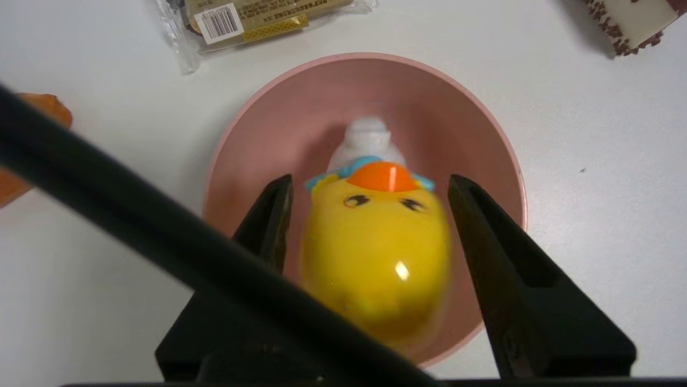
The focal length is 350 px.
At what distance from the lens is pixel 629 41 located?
21.5 centimetres

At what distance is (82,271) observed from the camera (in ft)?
0.778

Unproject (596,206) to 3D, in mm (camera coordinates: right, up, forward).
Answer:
(169, -7, 228)

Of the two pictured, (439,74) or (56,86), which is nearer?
(439,74)

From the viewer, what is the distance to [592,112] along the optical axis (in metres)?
0.230

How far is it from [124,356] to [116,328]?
0.020m

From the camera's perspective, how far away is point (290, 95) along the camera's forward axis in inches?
6.96

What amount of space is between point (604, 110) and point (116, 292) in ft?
1.161

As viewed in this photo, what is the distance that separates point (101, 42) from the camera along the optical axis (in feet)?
0.797

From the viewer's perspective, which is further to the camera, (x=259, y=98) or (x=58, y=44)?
(x=58, y=44)

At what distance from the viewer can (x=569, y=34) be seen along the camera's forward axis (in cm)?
23.3

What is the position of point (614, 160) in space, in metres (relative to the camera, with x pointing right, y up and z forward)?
(0.181, 0.024, 0.229)

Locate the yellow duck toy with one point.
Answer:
(376, 252)

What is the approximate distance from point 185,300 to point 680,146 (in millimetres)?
347

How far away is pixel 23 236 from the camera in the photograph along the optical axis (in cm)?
23.9

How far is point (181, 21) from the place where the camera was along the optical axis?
24.1 cm

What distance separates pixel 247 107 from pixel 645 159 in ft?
0.840
